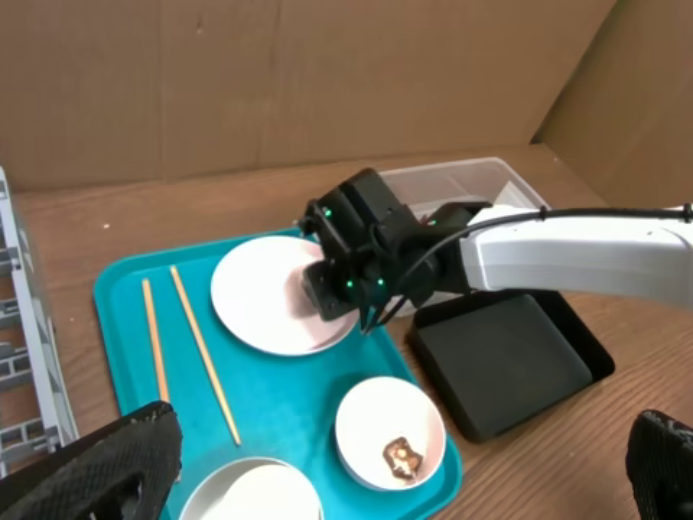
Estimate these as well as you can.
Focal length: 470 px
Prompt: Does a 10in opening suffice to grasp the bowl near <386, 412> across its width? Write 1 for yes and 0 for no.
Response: 1

